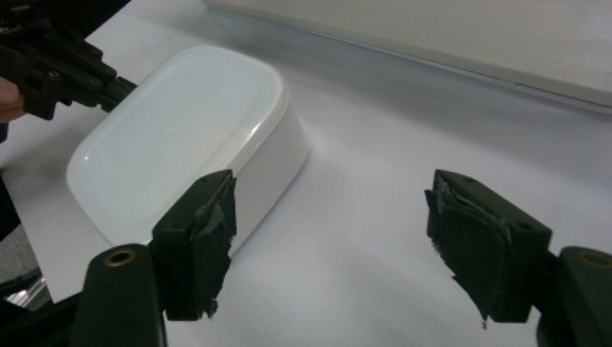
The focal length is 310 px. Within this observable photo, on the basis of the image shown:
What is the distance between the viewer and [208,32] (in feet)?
1.13

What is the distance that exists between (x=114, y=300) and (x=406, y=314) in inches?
5.44

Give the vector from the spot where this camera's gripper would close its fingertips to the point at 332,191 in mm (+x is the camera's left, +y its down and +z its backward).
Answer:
(-9, 5, -89)

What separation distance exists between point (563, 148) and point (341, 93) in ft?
0.46

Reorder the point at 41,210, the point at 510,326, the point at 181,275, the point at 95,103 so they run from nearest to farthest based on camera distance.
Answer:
the point at 181,275 < the point at 510,326 < the point at 95,103 < the point at 41,210

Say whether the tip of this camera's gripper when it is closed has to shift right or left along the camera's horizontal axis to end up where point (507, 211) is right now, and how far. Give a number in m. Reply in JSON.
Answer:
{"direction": "right", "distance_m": 0.039}

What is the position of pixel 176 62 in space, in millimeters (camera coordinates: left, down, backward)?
(86, -74, -209)

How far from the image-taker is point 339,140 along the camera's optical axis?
219 millimetres

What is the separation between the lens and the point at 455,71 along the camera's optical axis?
0.21 meters

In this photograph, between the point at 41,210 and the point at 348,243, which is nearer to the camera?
the point at 348,243

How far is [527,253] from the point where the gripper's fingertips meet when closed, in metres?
0.06

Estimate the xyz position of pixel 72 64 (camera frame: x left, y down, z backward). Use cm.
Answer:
(16.6, -7.8, -22.2)

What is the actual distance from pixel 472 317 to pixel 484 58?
15.1 centimetres

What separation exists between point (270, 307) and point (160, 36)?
0.35 m

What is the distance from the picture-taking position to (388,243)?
17.4 cm

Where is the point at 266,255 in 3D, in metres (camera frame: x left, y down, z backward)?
(0.024, 0.051, -0.193)

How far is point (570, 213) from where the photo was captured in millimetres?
153

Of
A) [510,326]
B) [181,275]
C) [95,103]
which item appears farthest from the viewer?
[95,103]

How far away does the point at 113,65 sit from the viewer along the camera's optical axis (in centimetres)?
37.5

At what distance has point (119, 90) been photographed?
226mm

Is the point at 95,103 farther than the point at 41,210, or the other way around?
the point at 41,210

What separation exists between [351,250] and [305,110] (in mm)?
116

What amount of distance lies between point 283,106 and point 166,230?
0.372 ft

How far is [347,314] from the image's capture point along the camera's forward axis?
163 millimetres

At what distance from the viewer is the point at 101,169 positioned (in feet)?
0.60

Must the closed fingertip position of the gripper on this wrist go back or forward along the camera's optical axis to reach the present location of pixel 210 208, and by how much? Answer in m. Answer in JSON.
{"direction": "back", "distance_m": 0.033}

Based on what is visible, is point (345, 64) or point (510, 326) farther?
point (345, 64)
